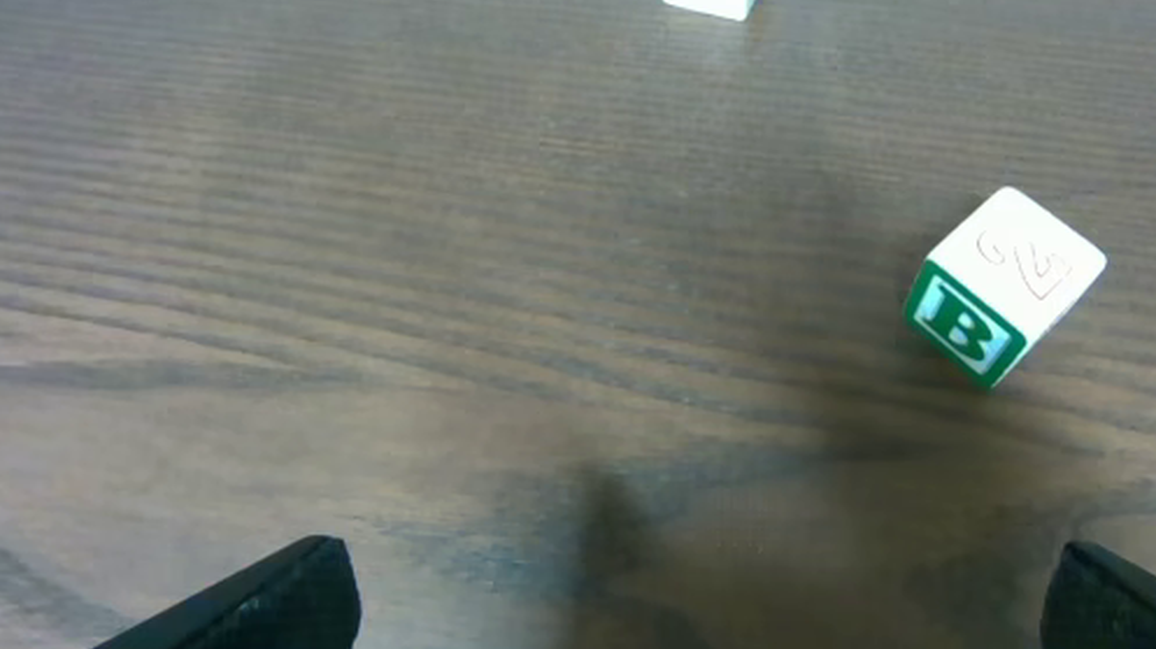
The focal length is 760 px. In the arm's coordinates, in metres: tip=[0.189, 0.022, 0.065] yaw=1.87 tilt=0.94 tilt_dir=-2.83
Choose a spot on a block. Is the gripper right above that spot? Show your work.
Block: at (1017, 266)
Going straight down, the gripper lands at: (693, 637)
Error right in the image: about 0.073 m
Error up in the image: about 0.076 m
Image right, in the arm's axes = (cos(yaw), sin(yaw)) = (cos(1.87), sin(1.87)) = (-0.295, 0.956)
Image up, in the arm's axes = (-sin(yaw), cos(yaw)) = (-0.956, -0.295)
Move = error right * image right + error up * image up = 0.073 * (-0.295, 0.956) + 0.076 * (-0.956, -0.295) = (-0.094, 0.047) m
New position = tip + move = (0.189, 0.022) + (-0.094, 0.047) = (0.095, 0.069) m
Distance to move = sqrt((-0.094)^2 + 0.047^2) = 0.105 m
Lined up (within 0.02 m)? 0.105 >= 0.02, so no
